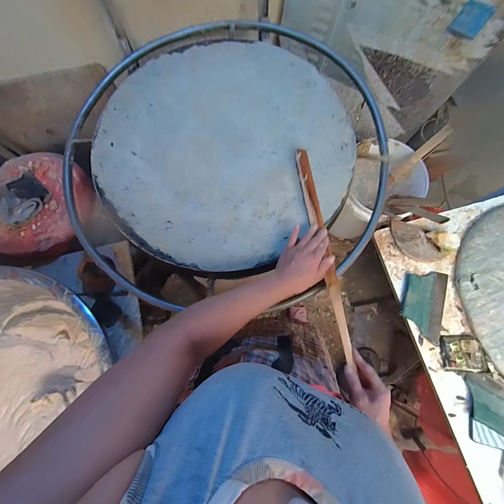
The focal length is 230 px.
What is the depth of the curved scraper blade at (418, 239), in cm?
70.0
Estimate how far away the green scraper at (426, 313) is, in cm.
66.2
